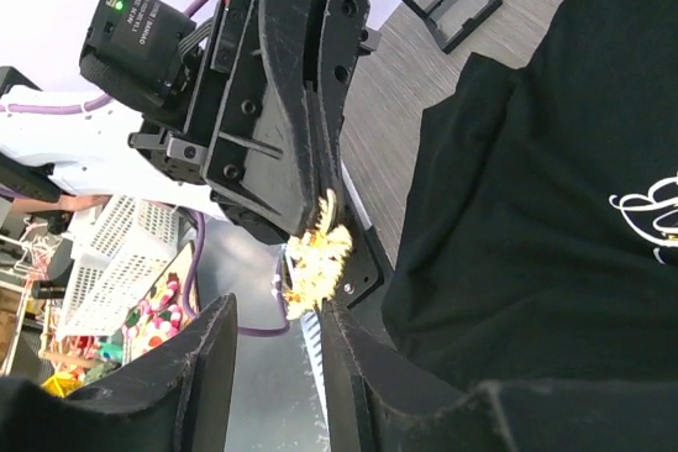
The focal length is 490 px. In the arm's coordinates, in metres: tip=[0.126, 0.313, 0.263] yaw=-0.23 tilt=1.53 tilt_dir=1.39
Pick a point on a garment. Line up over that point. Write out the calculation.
Garment: pixel (525, 279)
Where the gripper would land: (598, 444)
Error right in the image ≈ -0.007 m
Error up in the image ≈ 0.114 m
Image right, in the arm's axes = (cos(yaw), sin(yaw)) = (cos(-0.23), sin(-0.23)) = (0.974, -0.228)
Image up, in the arm's axes = (-sin(yaw), cos(yaw)) = (0.228, 0.974)
Move = error right × image right + error up × image up = -0.007 × (0.974, -0.228) + 0.114 × (0.228, 0.974) = (0.019, 0.113) m
New position = tip + move = (0.126, 0.313) + (0.019, 0.113) = (0.145, 0.426) m
Distance to move = √(0.019² + 0.113²) = 0.115 m
Lined up to begin with (within 0.02 m)? 0.115 ≥ 0.02, so no
